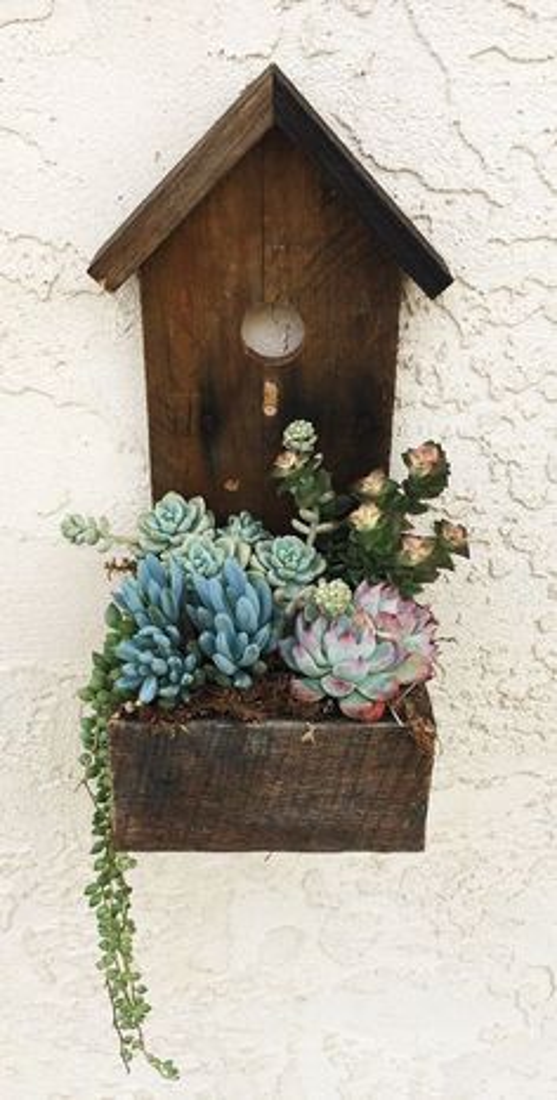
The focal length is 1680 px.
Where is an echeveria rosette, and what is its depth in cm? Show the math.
Position in the image: (362, 652)
Edges: (293, 681), (433, 626)
Apparent size = sqrt((433 - 293)**2 + (681 - 626)**2) = 150 px
Real size ~ 7.8 cm
Depth = focal length * real size / apparent size = 1680 * 7.8 / 150 = 87.4 cm
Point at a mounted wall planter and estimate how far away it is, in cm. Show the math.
Position in the image: (218, 421)
Edges: (267, 846), (274, 67)
Apparent size = sqrt((274 - 267)**2 + (846 - 67)**2) = 779 px
Real size ~ 41.6 cm
Depth = focal length * real size / apparent size = 1680 * 41.6 / 779 = 89.7 cm
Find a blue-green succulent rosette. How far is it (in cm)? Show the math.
Position in the image: (159, 666)
Edges: (119, 645), (197, 685)
Apparent size = sqrt((197 - 119)**2 + (685 - 645)**2) = 88 px
Real size ~ 4.5 cm
Depth = focal length * real size / apparent size = 1680 * 4.5 / 88 = 85.9 cm
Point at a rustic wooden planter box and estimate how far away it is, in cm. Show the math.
Position in the image: (267, 787)
Edges: (114, 784), (428, 789)
Apparent size = sqrt((428 - 114)**2 + (789 - 784)**2) = 314 px
Real size ~ 16.7 cm
Depth = focal length * real size / apparent size = 1680 * 16.7 / 314 = 89.4 cm
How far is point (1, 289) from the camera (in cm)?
94.4
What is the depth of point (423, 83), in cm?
90.2
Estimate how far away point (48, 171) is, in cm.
92.0
